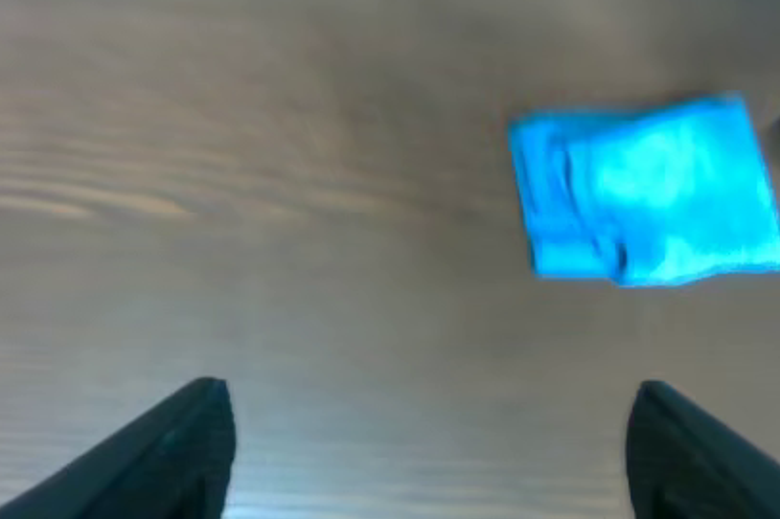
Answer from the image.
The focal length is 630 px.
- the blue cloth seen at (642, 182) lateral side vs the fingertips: Right
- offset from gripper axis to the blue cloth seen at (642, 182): Right: 13.8 centimeters, down: 9.7 centimeters
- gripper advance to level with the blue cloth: 28.5 centimeters
